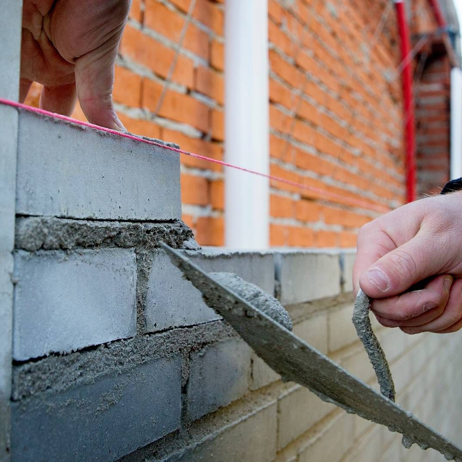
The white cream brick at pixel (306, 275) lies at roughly 85.4 cm from the camera.
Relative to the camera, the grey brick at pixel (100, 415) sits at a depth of 49.4 cm.
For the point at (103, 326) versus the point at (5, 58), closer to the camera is the point at (5, 58).
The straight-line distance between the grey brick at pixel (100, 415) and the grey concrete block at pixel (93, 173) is 18.4 cm.
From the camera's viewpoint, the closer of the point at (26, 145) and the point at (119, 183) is the point at (26, 145).
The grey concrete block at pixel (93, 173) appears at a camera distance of 48.4 cm.
